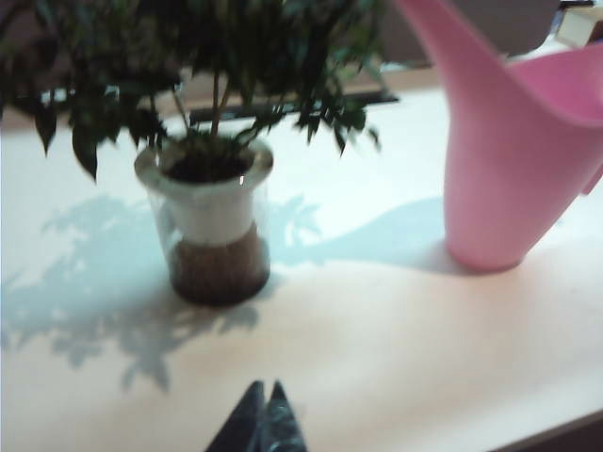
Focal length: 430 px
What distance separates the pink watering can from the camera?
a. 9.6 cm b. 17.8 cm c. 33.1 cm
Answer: c
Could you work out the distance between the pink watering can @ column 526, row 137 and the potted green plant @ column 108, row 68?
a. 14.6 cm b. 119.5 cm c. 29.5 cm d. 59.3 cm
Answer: c
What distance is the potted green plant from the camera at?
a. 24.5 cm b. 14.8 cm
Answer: a
